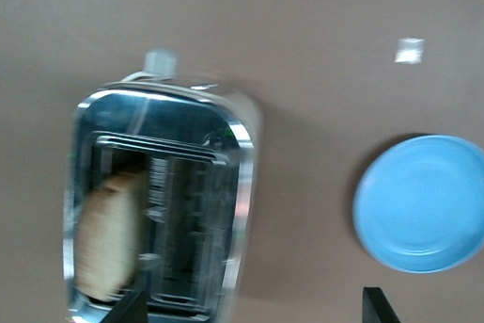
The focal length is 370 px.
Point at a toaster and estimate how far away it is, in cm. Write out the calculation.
Location: (163, 157)
Endpoints: (67, 185), (250, 207)
Apparent span = sqrt((250 - 67)^2 + (207 - 185)^2) = 184 px
True span: about 15.8 cm
Depth = focal length * true span / apparent span = 370 * 15.8 / 184 = 31.8 cm
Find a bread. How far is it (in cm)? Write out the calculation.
Location: (109, 228)
Endpoints: (104, 300), (112, 175)
Apparent span = sqrt((112 - 104)^2 + (300 - 175)^2) = 125 px
True span: about 10.5 cm
Depth = focal length * true span / apparent span = 370 * 10.5 / 125 = 31.1 cm
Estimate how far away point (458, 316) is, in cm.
56.1
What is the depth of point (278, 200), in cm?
50.8
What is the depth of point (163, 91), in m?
0.295
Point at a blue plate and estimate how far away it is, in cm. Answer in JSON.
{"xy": [429, 206], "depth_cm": 50.7}
